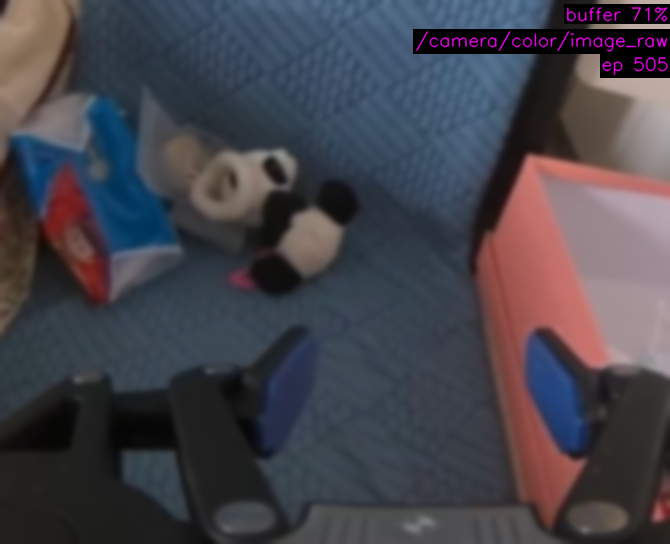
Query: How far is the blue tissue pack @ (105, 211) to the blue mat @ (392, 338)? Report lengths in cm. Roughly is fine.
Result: 23 cm.
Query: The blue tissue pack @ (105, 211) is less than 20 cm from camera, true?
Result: No.
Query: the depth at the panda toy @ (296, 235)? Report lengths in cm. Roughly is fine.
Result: 44 cm.
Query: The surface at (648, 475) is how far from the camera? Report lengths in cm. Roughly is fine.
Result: 7 cm.
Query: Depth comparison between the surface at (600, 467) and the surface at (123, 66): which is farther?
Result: The surface at (123, 66).
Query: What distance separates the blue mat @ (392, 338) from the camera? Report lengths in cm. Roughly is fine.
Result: 44 cm.
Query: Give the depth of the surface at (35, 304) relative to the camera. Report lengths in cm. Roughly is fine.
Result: 39 cm.
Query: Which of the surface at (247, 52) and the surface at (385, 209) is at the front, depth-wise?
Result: The surface at (247, 52).
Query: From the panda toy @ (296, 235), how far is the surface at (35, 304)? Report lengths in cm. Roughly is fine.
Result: 20 cm.
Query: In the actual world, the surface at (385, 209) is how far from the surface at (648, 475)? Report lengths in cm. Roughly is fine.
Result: 45 cm.
